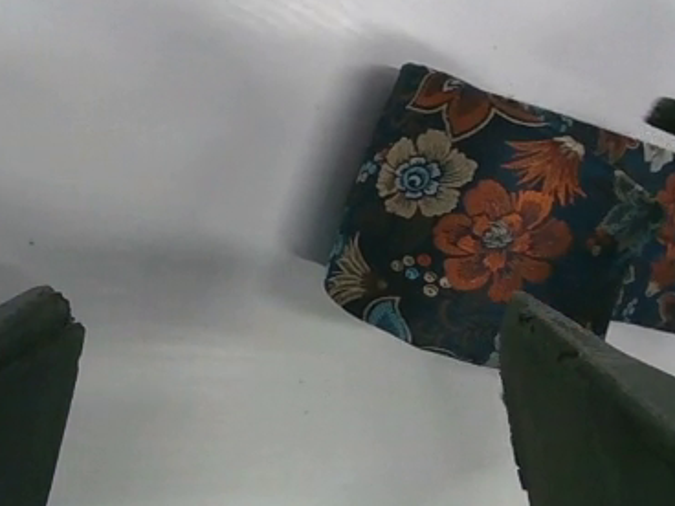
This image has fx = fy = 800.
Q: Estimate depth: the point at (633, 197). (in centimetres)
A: Measured from the camera, the point at (633, 197) is 20.1 cm away.
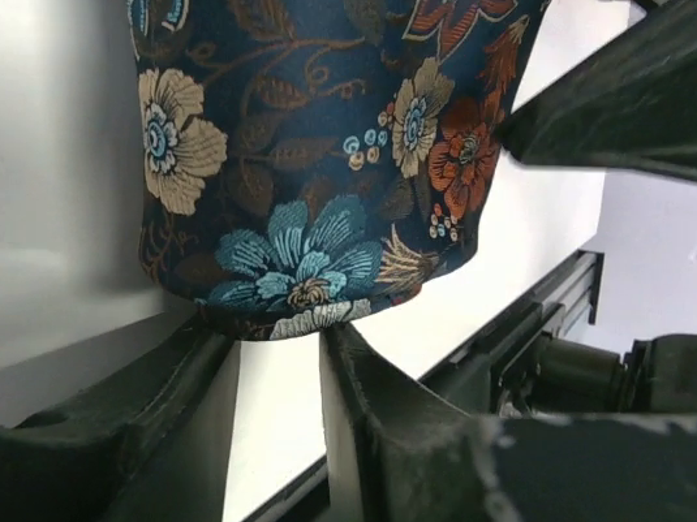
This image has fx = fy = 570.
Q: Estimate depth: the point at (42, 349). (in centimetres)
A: Measured from the camera, the point at (42, 349) is 10.7 cm away.
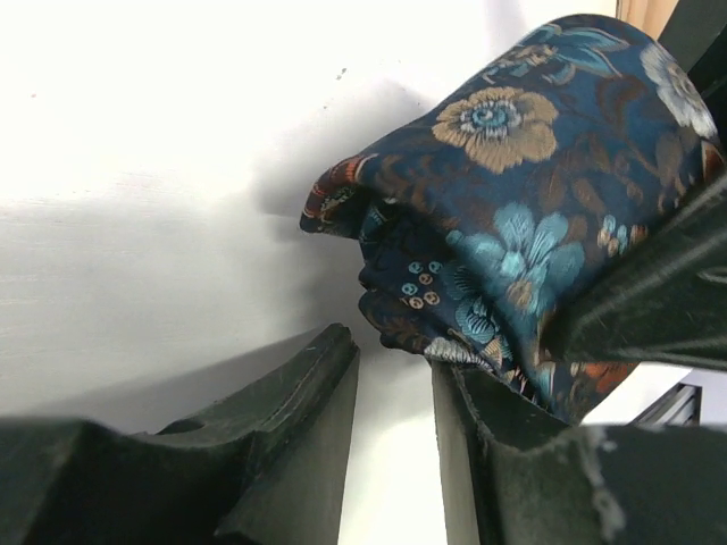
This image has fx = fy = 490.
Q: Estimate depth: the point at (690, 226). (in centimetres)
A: Measured from the camera, the point at (690, 226) is 9.9 cm away.
